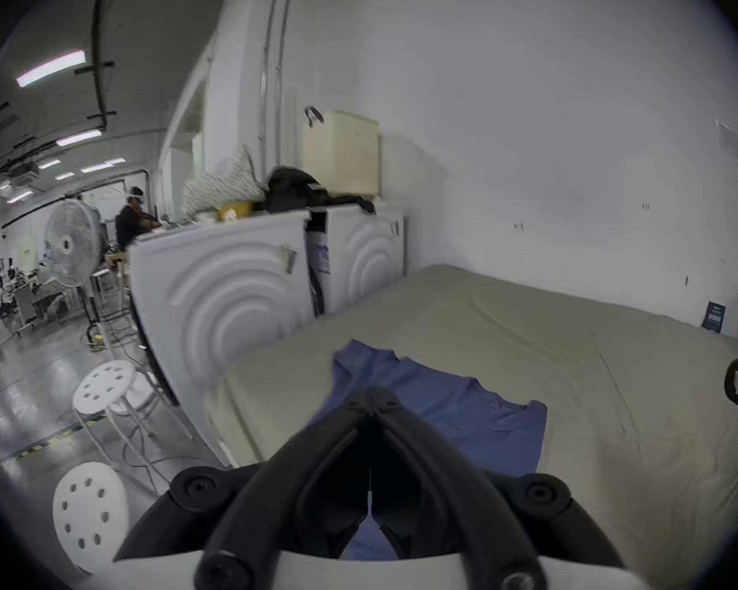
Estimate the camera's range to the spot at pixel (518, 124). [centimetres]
82.2 centimetres
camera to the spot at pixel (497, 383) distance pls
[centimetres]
45.1 centimetres
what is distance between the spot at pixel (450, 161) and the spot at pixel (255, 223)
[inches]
39.8 inches
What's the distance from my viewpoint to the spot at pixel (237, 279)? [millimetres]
615 millimetres
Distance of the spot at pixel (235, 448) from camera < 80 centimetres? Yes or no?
Yes
